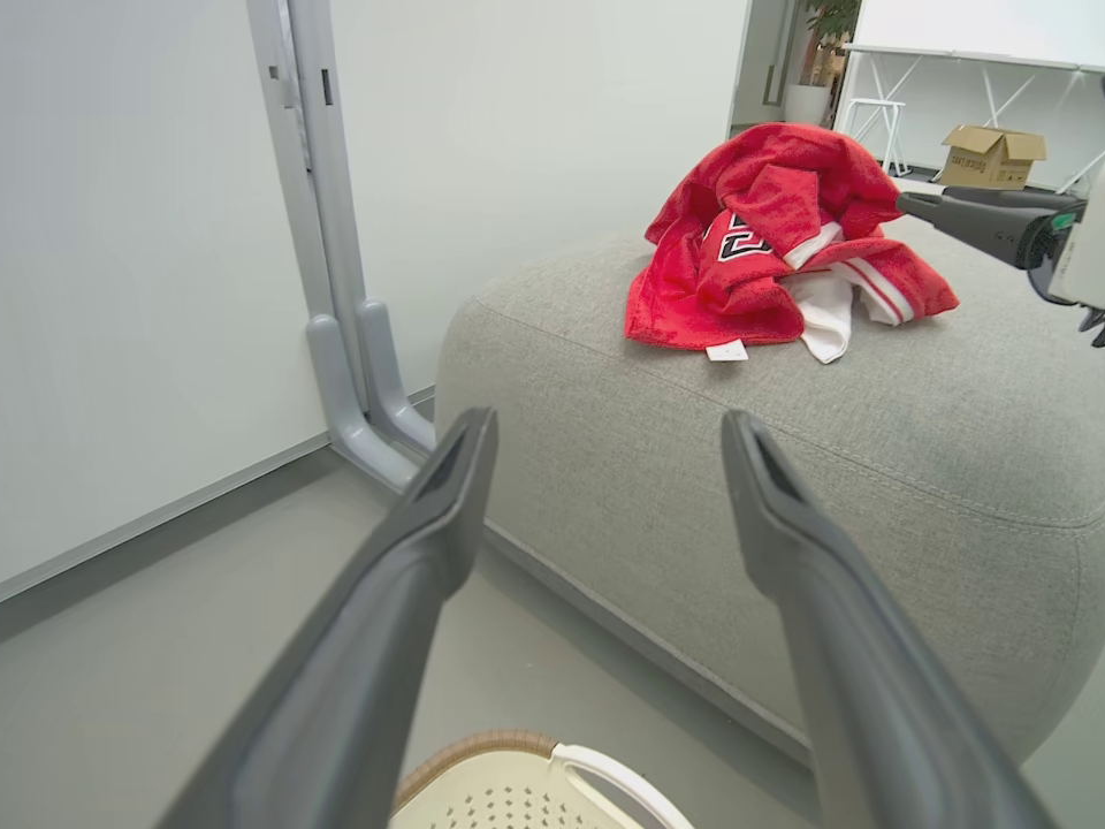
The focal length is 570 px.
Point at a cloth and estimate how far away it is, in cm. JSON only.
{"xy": [779, 205], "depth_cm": 39.6}
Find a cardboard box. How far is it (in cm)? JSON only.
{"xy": [993, 153], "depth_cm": 270.0}
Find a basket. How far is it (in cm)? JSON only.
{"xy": [503, 781], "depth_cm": 36.6}
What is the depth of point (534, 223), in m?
0.916
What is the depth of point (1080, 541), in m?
0.306
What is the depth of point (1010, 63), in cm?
288.4
